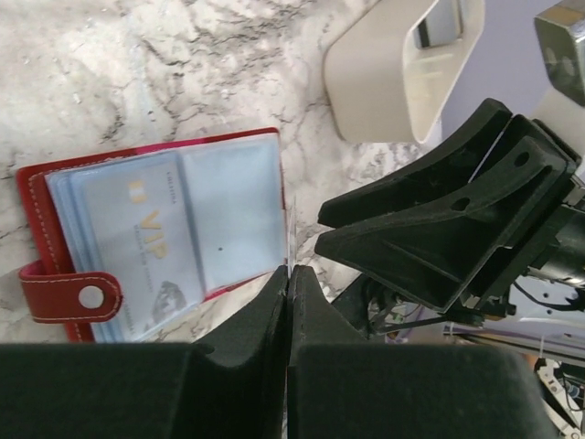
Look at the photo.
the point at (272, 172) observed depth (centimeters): 27.7
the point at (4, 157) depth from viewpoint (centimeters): 16.9
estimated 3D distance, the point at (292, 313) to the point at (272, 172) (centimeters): 18.8
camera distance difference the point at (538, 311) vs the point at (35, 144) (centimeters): 24.6
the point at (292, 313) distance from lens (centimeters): 9.8
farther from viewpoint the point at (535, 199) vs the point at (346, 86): point at (346, 86)
